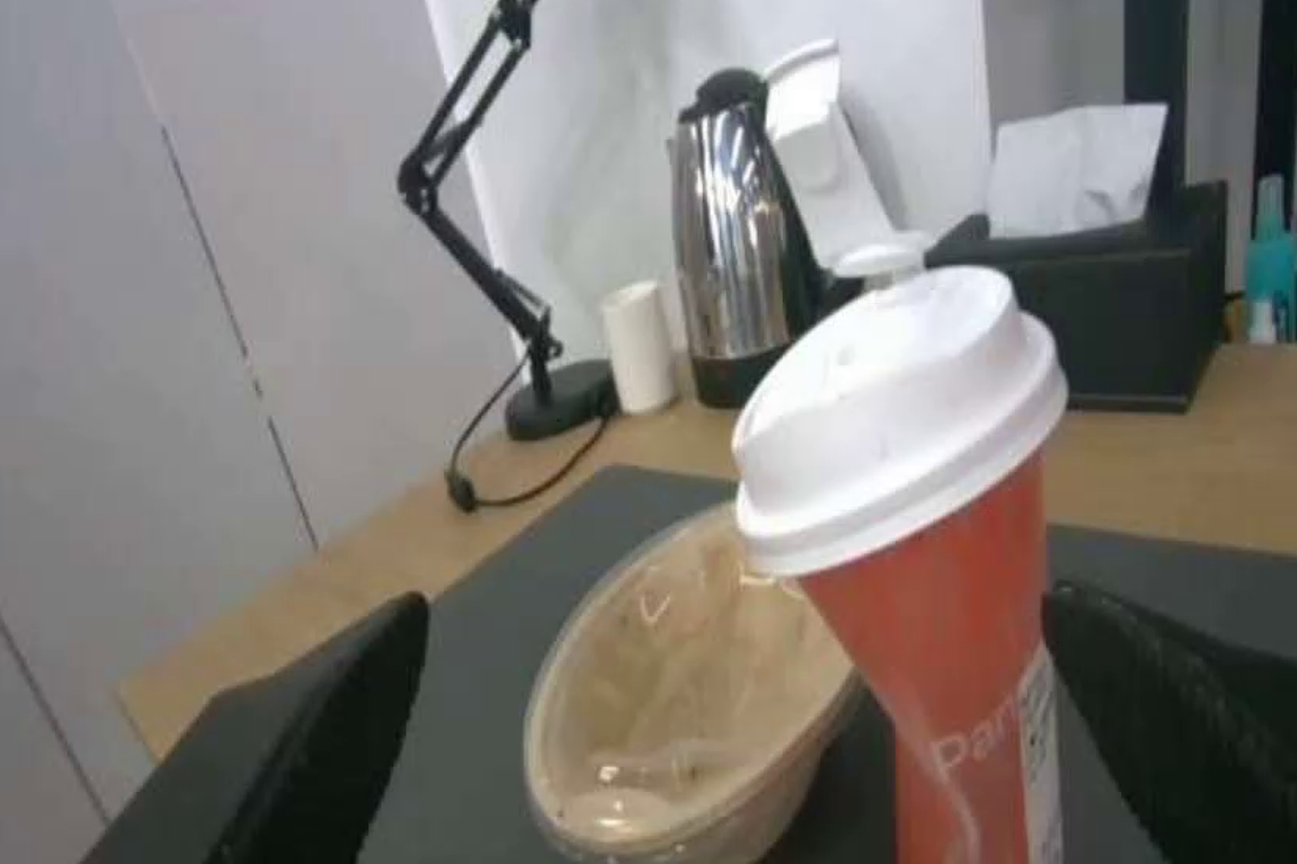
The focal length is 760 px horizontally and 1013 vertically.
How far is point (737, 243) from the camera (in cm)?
73.6
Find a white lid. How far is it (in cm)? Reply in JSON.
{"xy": [907, 405], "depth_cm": 15.6}
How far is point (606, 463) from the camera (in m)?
0.780
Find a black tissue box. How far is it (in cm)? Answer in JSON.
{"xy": [1126, 298], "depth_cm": 54.1}
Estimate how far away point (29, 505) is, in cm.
105.8
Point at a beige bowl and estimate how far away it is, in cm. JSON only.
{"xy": [693, 690], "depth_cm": 40.2}
